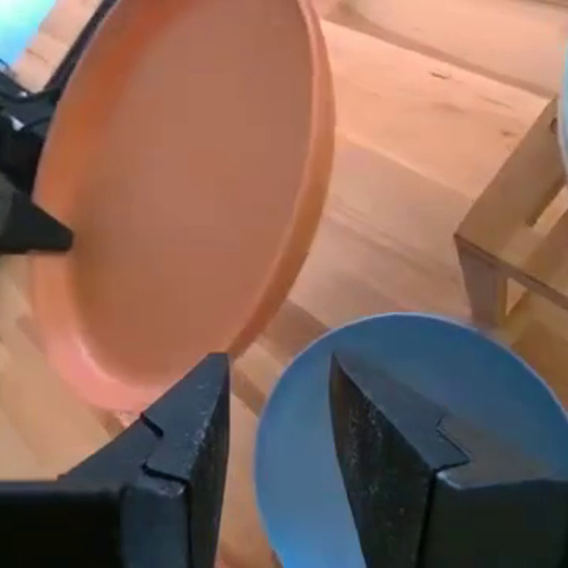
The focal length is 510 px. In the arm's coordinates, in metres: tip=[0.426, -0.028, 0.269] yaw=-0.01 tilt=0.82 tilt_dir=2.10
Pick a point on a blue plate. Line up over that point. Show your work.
Blue plate: at (453, 365)
Going straight down, the gripper lands at: (448, 427)
Gap right in the image ≈ 0.010 m
Gap up in the image ≈ 0.038 m
Image right, in the arm's axes = (cos(yaw), sin(yaw)) = (cos(-0.01), sin(-0.01)) = (1.000, -0.010)
Image up, in the arm's axes = (-sin(yaw), cos(yaw)) = (0.010, 1.000)
Move = gap right × image right + gap up × image up = 0.010 × (1.000, -0.010) + 0.038 × (0.010, 1.000) = (0.010, 0.038) m
New position = tip + move = (0.426, -0.028) + (0.010, 0.038) = (0.436, 0.010) m
Length of the move = √(0.010² + 0.038²) = 0.039 m
Already lined up (within 0.02 m)? 0.039 ≥ 0.02, so no
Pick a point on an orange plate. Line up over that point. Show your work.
Orange plate: at (186, 155)
Going straight down, the gripper lands at: (448, 427)
Gap right in the image ≈ -0.065 m
Gap up in the image ≈ 0.104 m
Image right, in the arm's axes = (cos(yaw), sin(yaw)) = (cos(-0.01), sin(-0.01)) = (1.000, -0.010)
Image up, in the arm's axes = (-sin(yaw), cos(yaw)) = (0.010, 1.000)
Move = gap right × image right + gap up × image up = -0.065 × (1.000, -0.010) + 0.104 × (0.010, 1.000) = (-0.064, 0.105) m
New position = tip + move = (0.426, -0.028) + (-0.064, 0.105) = (0.362, 0.077) m
Length of the move = √((-0.064)² + 0.105²) = 0.123 m
Already lined up (within 0.02 m)? 0.123 ≥ 0.02, so no
